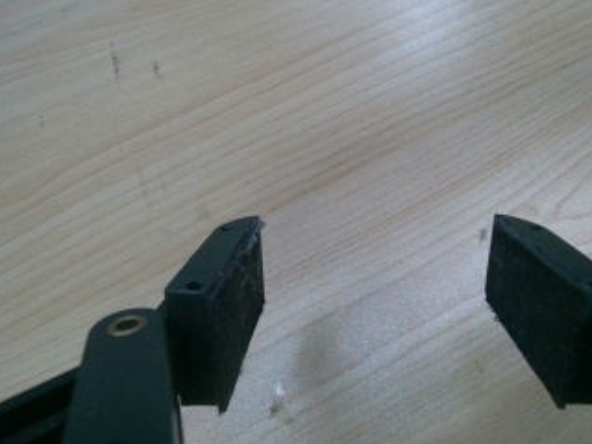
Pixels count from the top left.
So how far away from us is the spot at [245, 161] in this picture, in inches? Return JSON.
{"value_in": 7.0}
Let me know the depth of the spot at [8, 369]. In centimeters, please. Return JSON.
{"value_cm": 15.6}
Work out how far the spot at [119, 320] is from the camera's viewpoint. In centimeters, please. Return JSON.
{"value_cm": 7.1}
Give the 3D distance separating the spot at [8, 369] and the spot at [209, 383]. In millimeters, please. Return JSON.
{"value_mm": 124}
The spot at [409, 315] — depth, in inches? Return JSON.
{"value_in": 5.2}
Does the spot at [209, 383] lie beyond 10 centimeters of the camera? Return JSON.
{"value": false}
